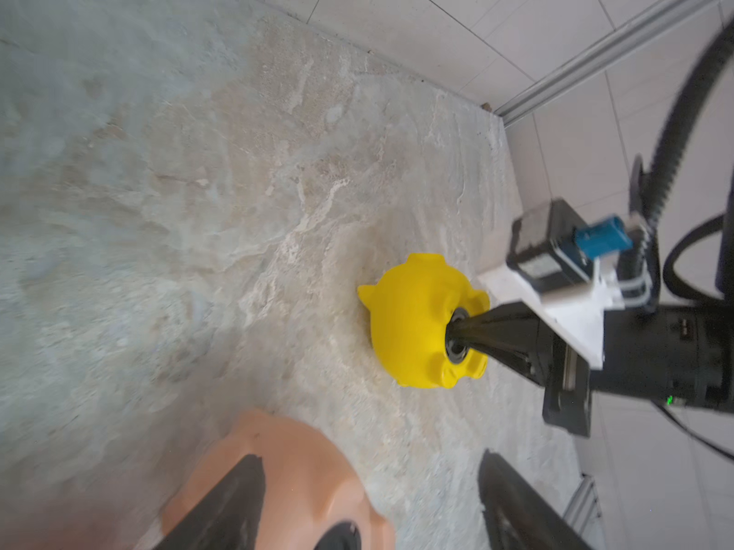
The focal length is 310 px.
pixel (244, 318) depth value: 24.1 centimetres
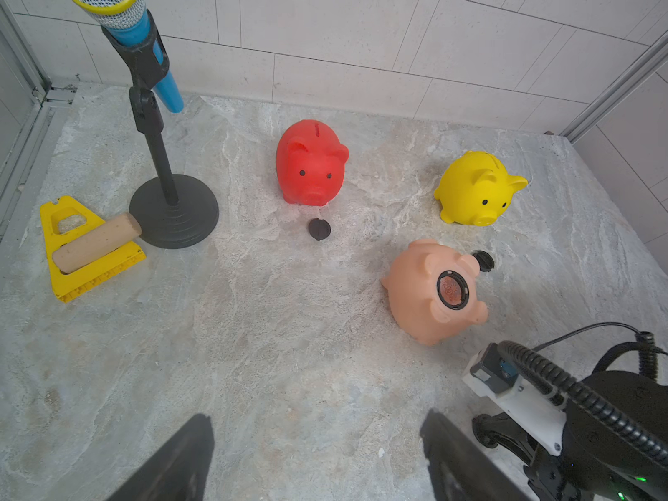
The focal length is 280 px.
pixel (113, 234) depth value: 30.6 centimetres
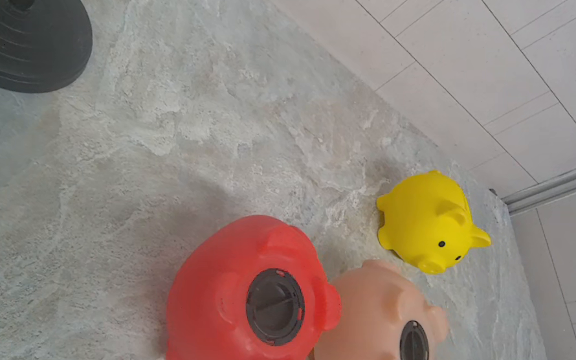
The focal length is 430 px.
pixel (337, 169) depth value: 53.1 centimetres
